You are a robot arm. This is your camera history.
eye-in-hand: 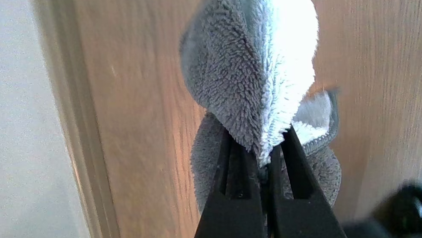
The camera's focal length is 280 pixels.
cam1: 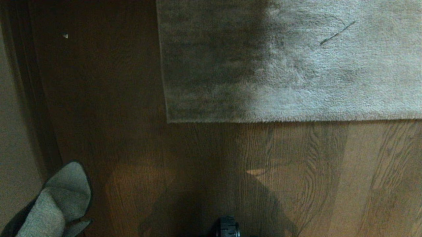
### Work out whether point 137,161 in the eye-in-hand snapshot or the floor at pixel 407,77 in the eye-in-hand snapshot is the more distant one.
Point 137,161 in the eye-in-hand snapshot

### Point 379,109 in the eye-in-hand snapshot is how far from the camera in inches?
18.3 in

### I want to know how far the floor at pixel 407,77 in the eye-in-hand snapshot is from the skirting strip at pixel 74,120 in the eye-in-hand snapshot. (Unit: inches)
21.4 in

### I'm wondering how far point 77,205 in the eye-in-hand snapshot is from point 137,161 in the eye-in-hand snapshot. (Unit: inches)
4.8 in

